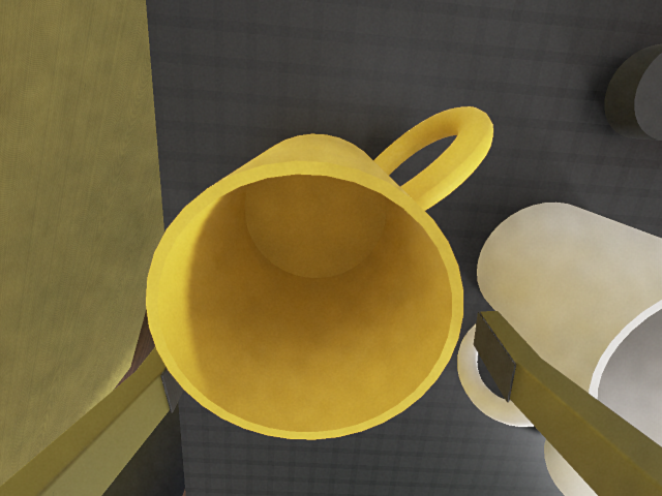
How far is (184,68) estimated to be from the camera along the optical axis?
0.587ft

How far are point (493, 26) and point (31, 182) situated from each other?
20.85 inches

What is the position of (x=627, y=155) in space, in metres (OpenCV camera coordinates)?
(0.160, -0.050, 0.197)

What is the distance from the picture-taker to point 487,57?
179 millimetres

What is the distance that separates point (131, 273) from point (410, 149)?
93.3 centimetres

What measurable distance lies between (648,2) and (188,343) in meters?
0.249

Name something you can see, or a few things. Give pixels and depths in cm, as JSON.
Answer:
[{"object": "mug", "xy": [316, 283], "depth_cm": 20.7}]

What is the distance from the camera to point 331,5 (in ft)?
0.560

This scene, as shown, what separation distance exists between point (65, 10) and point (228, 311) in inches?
18.34

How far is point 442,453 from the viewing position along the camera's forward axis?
0.886 feet

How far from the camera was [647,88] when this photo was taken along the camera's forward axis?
16.7cm

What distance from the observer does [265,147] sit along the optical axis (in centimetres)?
19.2

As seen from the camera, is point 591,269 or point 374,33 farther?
point 374,33

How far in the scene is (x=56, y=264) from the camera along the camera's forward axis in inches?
22.60

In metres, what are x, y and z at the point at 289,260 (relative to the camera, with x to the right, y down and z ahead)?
(-0.024, 0.007, 0.211)

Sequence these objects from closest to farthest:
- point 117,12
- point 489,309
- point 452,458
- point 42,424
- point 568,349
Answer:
point 568,349
point 489,309
point 452,458
point 117,12
point 42,424

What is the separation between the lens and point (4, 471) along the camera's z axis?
66.0 cm
